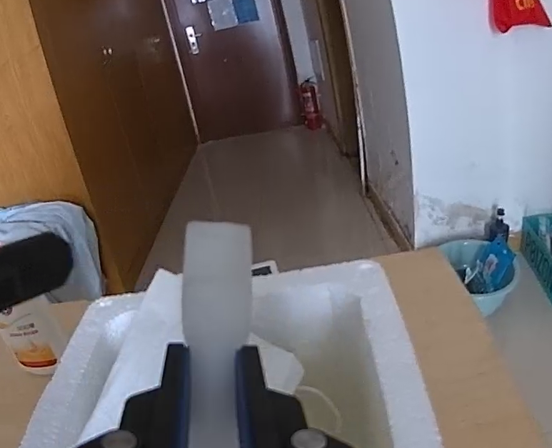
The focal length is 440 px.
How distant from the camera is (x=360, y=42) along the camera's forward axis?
6.237 ft

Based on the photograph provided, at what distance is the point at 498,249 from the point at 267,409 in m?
1.597

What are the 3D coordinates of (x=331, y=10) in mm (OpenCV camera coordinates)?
(402, -1396, 2620)

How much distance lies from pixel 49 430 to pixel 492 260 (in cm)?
157.1

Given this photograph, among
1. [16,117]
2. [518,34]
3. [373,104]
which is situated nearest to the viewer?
[518,34]

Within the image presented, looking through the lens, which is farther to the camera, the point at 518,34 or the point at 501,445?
the point at 518,34

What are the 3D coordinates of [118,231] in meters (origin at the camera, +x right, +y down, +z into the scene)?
(-0.724, 0.032, 1.935)

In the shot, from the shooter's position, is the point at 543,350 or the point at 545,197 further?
the point at 545,197

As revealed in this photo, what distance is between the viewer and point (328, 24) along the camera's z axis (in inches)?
104.78

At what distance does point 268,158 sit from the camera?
3.398 m

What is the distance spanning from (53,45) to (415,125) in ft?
4.681

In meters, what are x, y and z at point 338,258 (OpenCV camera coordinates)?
(0.283, 0.154, 1.970)

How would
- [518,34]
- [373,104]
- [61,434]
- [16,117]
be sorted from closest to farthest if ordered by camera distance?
[61,434], [518,34], [16,117], [373,104]

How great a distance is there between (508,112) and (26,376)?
168.0 centimetres

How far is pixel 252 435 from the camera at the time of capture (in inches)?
3.24

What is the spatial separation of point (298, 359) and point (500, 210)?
5.379 feet

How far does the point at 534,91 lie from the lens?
4.667 ft

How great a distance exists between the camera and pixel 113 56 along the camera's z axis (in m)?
2.166

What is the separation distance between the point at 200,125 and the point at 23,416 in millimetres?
3896

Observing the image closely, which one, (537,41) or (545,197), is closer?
(537,41)

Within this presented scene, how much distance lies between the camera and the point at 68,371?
0.195 metres

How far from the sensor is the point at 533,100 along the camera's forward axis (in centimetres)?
143.7

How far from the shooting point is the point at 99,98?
1.905 metres
